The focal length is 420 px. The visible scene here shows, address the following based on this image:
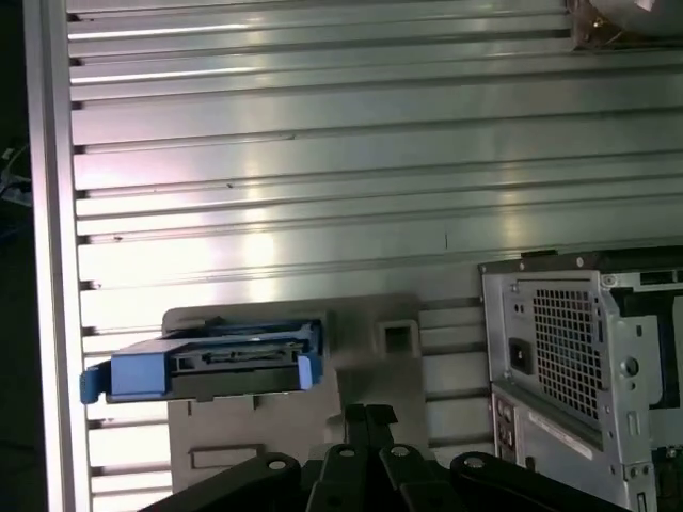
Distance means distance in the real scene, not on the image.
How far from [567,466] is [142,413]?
324mm

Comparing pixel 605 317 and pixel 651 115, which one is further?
pixel 651 115

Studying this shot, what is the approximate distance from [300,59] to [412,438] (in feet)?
1.131

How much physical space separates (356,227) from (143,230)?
18.6 centimetres

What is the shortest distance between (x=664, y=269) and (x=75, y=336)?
42.1 centimetres

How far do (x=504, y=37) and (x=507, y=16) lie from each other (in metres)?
0.020

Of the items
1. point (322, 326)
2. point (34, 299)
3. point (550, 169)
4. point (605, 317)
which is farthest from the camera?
point (34, 299)

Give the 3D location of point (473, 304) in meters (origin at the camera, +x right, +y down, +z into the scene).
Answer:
(0.116, 0.037, 0.368)

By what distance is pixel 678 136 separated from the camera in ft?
1.244

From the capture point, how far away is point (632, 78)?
38.0 centimetres

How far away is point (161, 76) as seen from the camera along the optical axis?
37.1 cm

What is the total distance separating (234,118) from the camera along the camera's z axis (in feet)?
1.216

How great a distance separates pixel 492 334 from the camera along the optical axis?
358 mm

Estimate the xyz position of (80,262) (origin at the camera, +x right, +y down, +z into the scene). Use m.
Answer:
(-0.225, 0.001, 0.364)

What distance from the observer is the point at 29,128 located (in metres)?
0.365

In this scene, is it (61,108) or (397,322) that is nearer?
(397,322)

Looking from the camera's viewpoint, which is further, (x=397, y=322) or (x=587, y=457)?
(x=397, y=322)

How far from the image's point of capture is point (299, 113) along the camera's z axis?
1.220ft

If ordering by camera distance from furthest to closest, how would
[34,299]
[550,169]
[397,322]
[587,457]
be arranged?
1. [34,299]
2. [550,169]
3. [397,322]
4. [587,457]

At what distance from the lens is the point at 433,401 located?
36.5 centimetres

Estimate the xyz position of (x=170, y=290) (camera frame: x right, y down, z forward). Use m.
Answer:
(-0.146, 0.025, 0.364)

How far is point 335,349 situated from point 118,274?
198 mm

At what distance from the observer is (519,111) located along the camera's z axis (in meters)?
0.376
